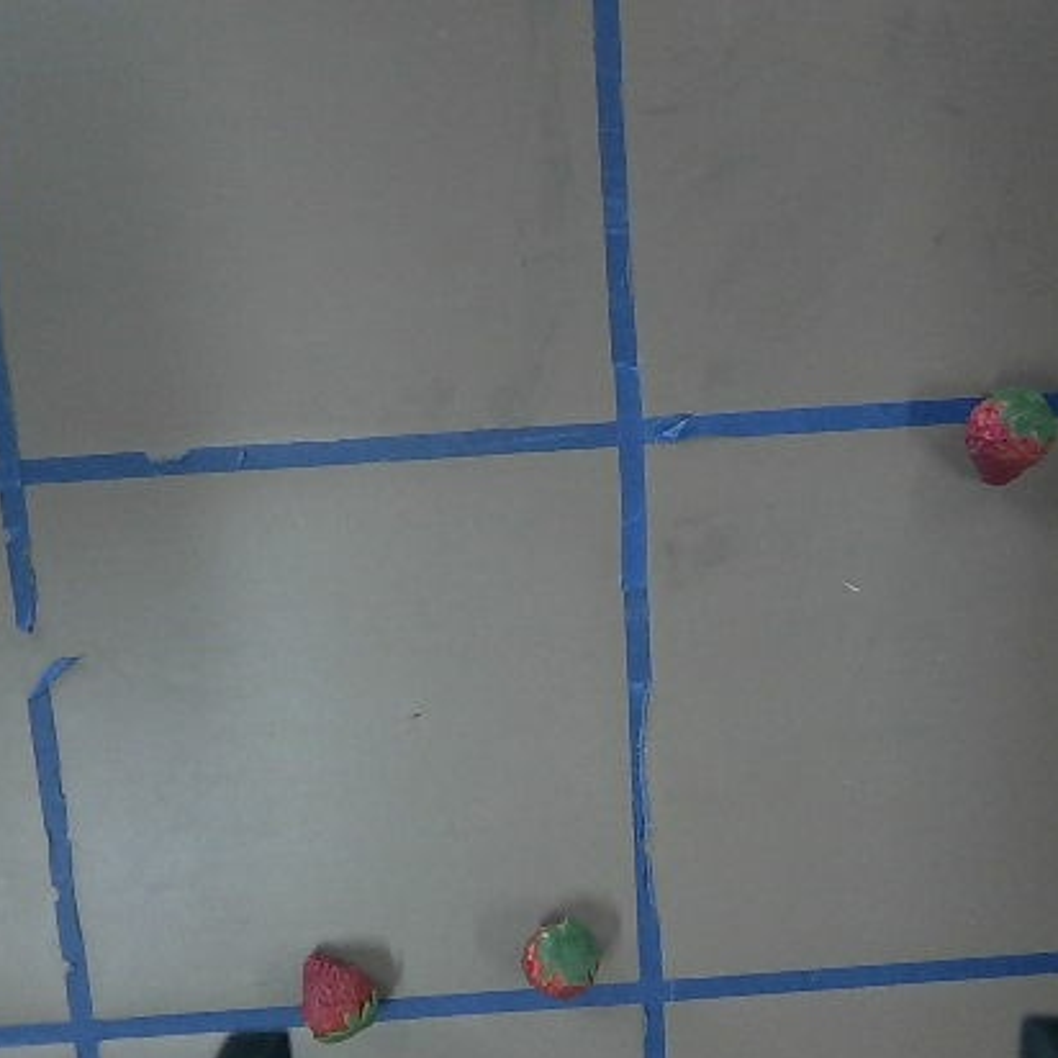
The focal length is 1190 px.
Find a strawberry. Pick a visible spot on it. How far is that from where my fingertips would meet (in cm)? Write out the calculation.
Where the fingertips would meet: pixel (649, 1049), depth ≈ 16.0 cm
Strawberry: pixel (1013, 422), depth ≈ 44.4 cm
Ahead = object depth - fingertip depth = 44.4 - 16.0 = 28.4 cm
Right of the fingertips ≈ 15.7 cm
Down from the fingertips ≈ -13.1 cm
Total distance = √(ahead² + right² + down²) = √(28.4² + 15.7² + (-13.1)²) = 35.0 cm
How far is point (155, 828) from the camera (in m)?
0.50
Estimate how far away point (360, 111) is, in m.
0.44
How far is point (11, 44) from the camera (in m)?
0.44
